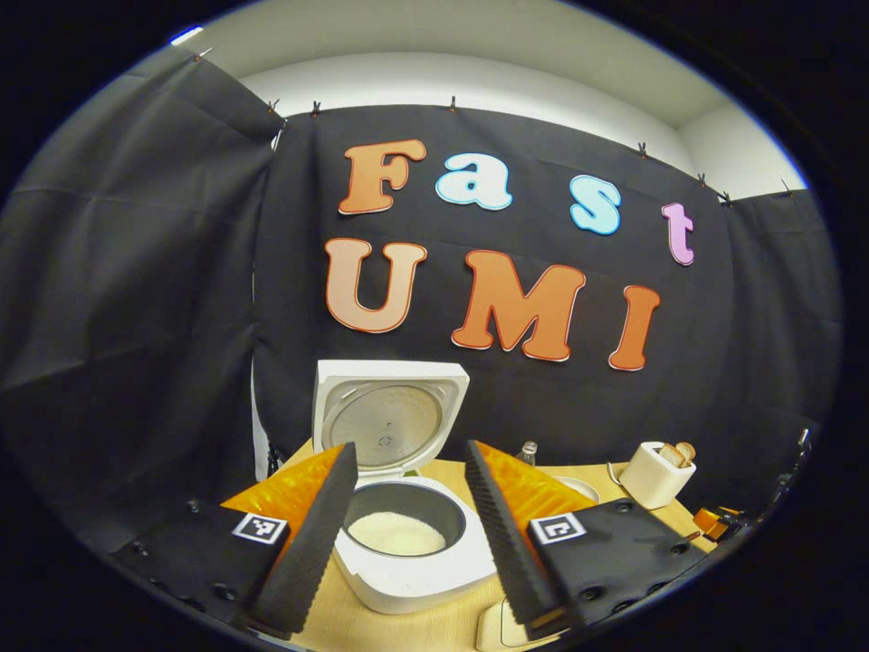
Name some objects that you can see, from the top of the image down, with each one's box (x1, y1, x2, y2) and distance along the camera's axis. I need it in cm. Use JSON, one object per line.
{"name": "orange letter", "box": [339, 139, 426, 215], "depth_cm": 79.9}
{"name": "light blue letter", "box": [435, 153, 512, 211], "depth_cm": 75.0}
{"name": "light blue letter", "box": [569, 175, 621, 235], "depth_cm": 69.3}
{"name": "orange letter", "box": [325, 238, 427, 333], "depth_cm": 85.5}
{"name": "orange letter", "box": [452, 250, 586, 361], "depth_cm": 77.2}
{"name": "orange letter", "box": [608, 285, 661, 371], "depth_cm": 69.5}
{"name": "white rice cooker", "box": [312, 360, 496, 614], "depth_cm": 42.0}

